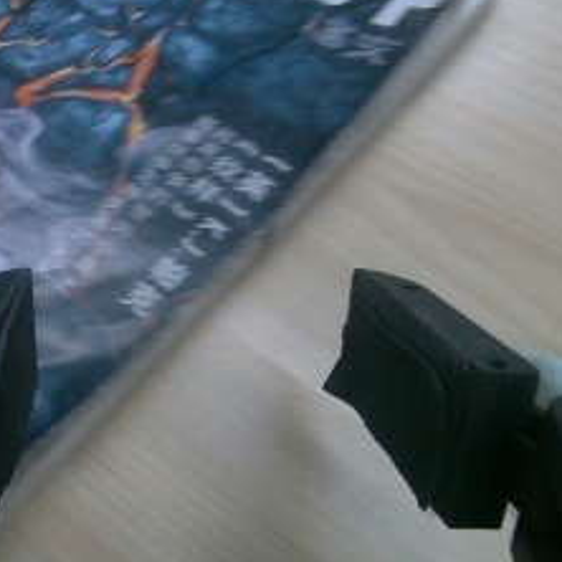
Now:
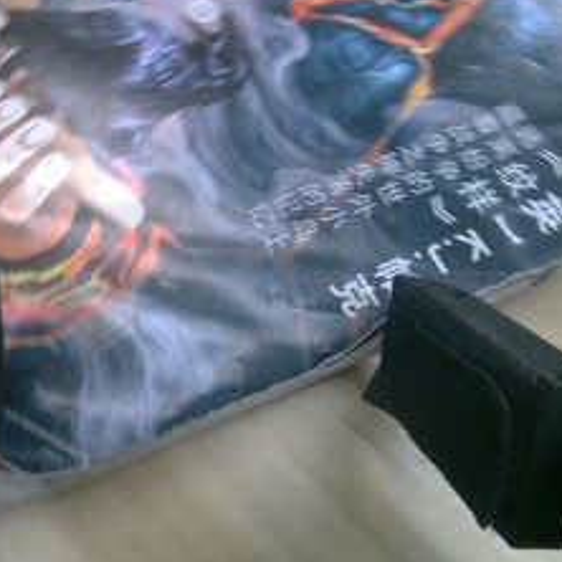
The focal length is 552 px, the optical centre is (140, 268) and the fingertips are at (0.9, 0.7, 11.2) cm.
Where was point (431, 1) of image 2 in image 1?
[122, 59]
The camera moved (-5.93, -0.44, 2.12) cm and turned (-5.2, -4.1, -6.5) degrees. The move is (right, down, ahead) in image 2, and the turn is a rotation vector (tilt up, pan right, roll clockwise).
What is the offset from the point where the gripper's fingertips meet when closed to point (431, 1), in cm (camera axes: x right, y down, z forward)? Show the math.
Match in image 1: (122, 59)
Lens distortion: small
Without the rotation = (122, 59) rotated by (5.2, 4.1, 6.5) degrees = (189, 1)
Parallax in x = 189 - 431 = -242 px
Pixels from centre = 189 - 140 = 49 px
Depth = (focal length * move right - pixels from centre * move ahead) / parallax = (552 * (-5.93) - 49 * 2.12) / (-242) = (-3273.36 - 103.88) / (-242) = -3377.24 / (-242) = 14.0 cm
Right of the camera = (x - centre x) * depth / focal length = (431 - 140) * 14.0 / 552 = 7.4 cm
Down from the camera = (y - centre y) * depth / focal length = (1 - 268) * 14.0 / 552 = -6.8 cm
From the fingertips = (right, down, depth) - fingertips = (7.4, -6.8, 14.0) - (0.9, 0.7, 11.2) = (6.5, -7.5, 2.8) cm
Would the fingertips close on that exact spot? no
